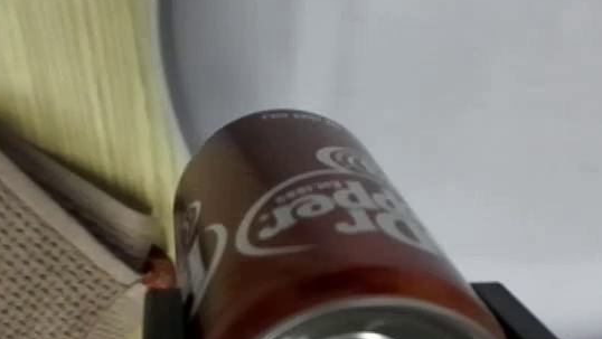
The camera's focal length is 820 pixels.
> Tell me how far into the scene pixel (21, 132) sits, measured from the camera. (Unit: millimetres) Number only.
295
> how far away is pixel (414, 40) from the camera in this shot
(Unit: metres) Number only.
0.285
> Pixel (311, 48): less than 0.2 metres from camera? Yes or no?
no
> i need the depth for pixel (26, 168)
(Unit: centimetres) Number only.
28.9
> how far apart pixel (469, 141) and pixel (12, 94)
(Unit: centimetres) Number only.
16.4
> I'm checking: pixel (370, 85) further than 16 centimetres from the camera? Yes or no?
yes
